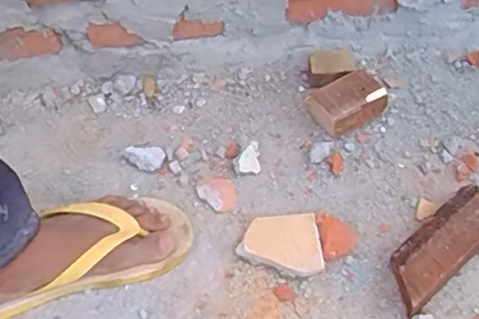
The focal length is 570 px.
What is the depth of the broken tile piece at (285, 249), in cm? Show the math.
Edges: (235, 249), (322, 249)
Actual size ≈ 9.2 cm
Apparent size = 322 - 235 = 87 px
Depth = focal length × actual size / apparent size = 570 × 9.2 / 87 = 60.3 cm
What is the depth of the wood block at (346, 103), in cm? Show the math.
Edges: (313, 119), (382, 84)
Actual size ≈ 9.8 cm
Apparent size = √((382 - 313)² + (119 - 84)²) = 77 px
Depth = focal length × actual size / apparent size = 570 × 9.8 / 77 = 72.5 cm
